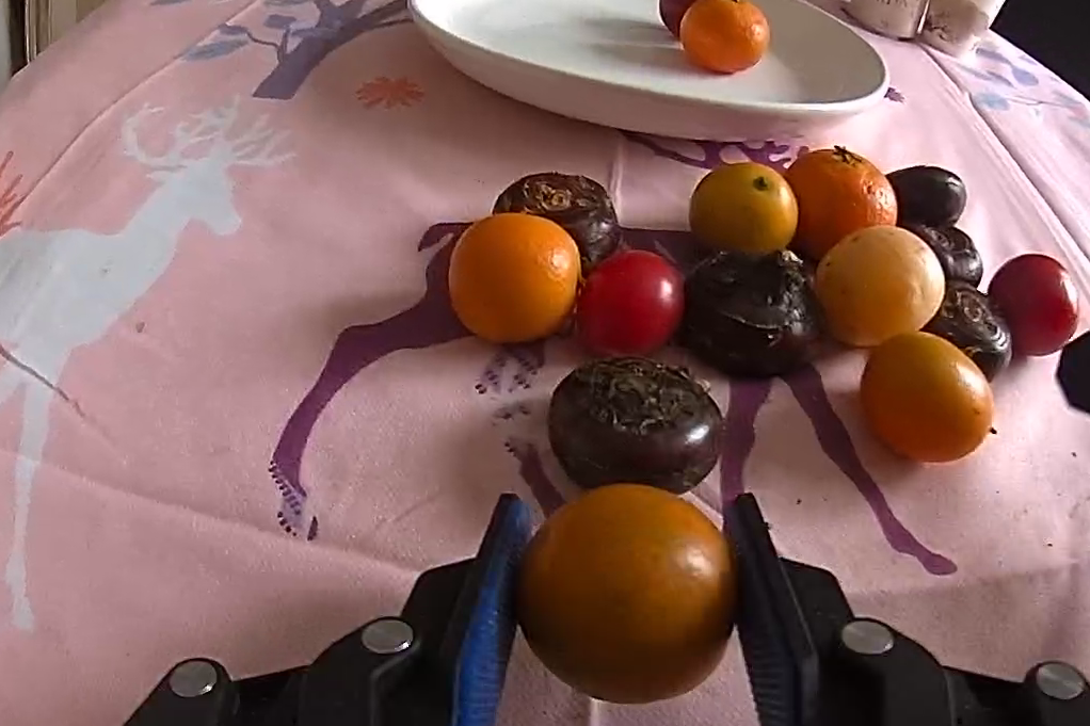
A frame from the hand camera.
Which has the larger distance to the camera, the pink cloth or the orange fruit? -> the pink cloth
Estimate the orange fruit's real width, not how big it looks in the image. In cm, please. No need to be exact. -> It's about 3 cm across.
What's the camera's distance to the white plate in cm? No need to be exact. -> Looks like 33 cm.
